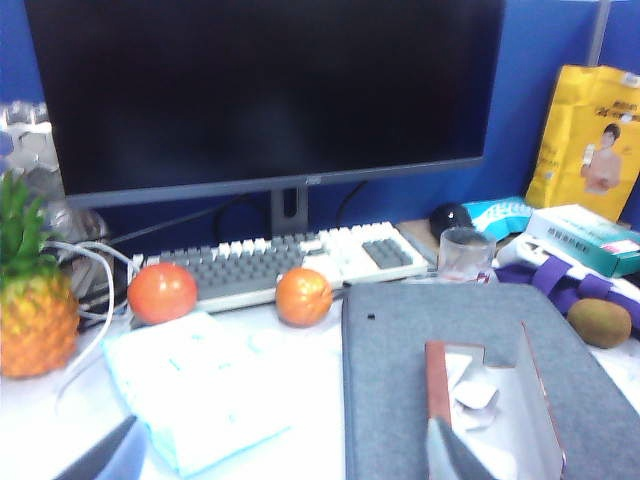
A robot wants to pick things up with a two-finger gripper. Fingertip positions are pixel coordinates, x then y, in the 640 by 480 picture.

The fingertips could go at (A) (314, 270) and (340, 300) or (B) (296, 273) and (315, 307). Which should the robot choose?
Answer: B

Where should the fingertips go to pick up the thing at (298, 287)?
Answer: [[273, 281], [334, 296]]

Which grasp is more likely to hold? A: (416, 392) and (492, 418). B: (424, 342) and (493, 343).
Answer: A

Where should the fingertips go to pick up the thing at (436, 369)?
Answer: [[410, 355], [480, 375]]

